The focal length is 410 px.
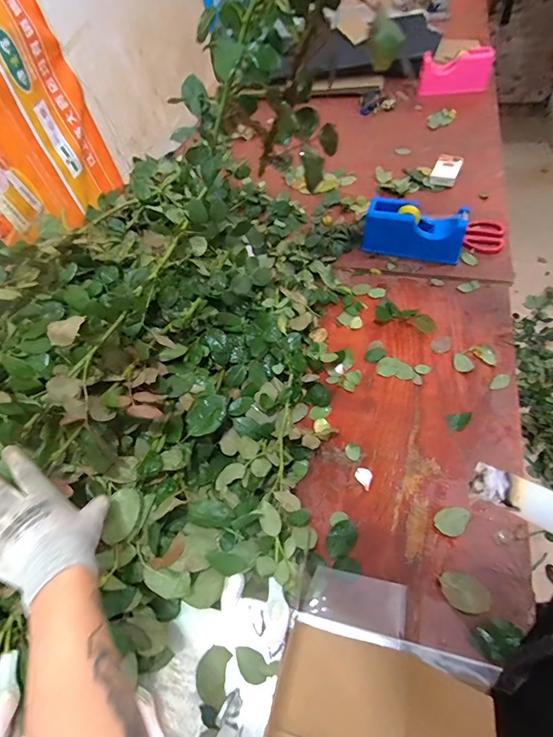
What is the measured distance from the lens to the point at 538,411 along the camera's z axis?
4.984 feet

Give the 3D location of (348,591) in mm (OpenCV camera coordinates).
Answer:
(94, 292, 531)

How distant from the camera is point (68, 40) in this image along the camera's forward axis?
0.87 m

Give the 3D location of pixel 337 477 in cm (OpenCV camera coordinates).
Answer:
(9.5, 17.1, 63.6)

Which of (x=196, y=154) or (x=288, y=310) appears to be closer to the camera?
(x=196, y=154)

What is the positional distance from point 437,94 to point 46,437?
60.98 inches

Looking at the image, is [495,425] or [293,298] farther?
[293,298]

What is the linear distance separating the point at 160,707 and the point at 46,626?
269 millimetres

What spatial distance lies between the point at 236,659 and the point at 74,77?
1146 millimetres

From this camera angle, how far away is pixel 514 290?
197.5 centimetres

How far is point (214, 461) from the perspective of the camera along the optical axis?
63.5cm

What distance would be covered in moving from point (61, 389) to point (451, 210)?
99.4 cm

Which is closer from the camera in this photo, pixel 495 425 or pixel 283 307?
pixel 495 425

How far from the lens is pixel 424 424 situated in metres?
0.67

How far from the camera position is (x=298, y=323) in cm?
75.0

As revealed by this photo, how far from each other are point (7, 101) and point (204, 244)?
436 mm

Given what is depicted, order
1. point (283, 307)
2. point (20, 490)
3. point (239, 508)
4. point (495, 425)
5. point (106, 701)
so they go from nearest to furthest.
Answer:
1. point (106, 701)
2. point (20, 490)
3. point (239, 508)
4. point (495, 425)
5. point (283, 307)

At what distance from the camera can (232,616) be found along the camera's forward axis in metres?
0.52

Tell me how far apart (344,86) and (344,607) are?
1.55 m

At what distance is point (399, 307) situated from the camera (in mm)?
819

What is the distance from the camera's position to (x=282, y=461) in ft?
1.94

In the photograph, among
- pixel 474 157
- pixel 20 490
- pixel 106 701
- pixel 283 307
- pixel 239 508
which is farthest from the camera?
pixel 474 157

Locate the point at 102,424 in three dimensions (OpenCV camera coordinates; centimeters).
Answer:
(-23.3, 7.6, 54.6)
